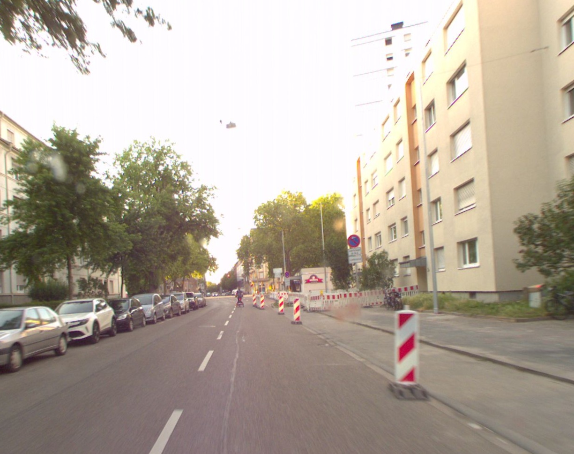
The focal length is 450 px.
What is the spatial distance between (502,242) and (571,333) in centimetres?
1018

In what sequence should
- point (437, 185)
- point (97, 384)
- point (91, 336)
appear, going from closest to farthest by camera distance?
point (97, 384)
point (91, 336)
point (437, 185)

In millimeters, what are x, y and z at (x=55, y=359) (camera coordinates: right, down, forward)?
(-5888, 3275, 10611)

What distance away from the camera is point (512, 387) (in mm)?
6508

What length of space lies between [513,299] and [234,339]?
39.7ft

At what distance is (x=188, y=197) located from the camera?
1759 inches

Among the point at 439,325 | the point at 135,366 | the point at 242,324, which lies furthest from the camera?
the point at 242,324

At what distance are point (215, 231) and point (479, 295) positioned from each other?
28227 millimetres

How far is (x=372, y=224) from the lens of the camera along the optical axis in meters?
44.6

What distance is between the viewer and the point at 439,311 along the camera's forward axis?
20179 millimetres

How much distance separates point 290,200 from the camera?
80217 millimetres

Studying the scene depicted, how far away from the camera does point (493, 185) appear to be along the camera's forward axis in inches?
837

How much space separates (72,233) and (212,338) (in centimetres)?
1214

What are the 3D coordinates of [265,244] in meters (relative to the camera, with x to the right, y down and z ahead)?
(-4.04, 2.96, 75.75)

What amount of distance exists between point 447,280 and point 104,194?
1885 cm

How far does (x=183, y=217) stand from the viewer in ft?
152

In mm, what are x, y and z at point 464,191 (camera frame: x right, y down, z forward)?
(8691, -1616, 24466)

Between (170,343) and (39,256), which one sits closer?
(170,343)

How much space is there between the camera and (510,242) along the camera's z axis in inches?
825

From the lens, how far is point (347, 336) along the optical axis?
14.3 metres

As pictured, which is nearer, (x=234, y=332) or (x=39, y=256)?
(x=234, y=332)

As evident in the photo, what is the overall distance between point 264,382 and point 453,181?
2070 centimetres

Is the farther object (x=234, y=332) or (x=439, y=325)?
(x=234, y=332)
